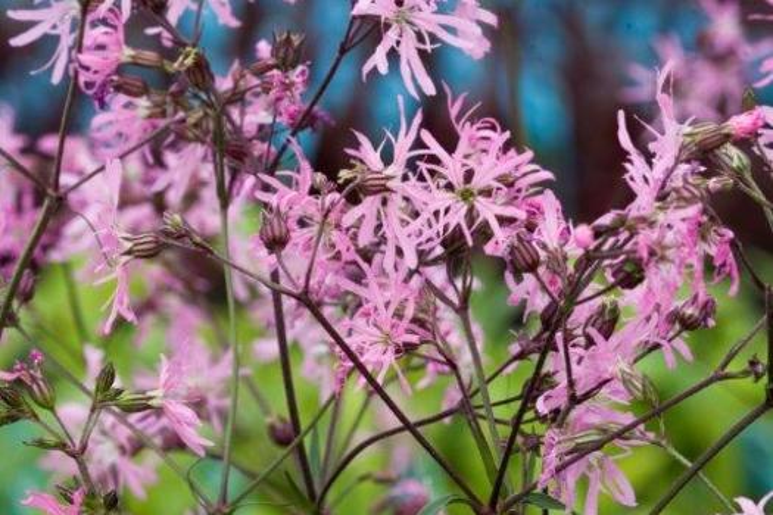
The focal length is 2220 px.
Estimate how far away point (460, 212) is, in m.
0.396
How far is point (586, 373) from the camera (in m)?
0.401
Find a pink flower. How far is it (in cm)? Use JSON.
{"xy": [389, 199], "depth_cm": 40.2}
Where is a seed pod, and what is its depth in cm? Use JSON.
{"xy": [704, 139], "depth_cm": 38.8}
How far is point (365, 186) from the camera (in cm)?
40.1
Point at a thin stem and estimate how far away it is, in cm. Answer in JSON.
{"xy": [230, 305], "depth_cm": 45.0}
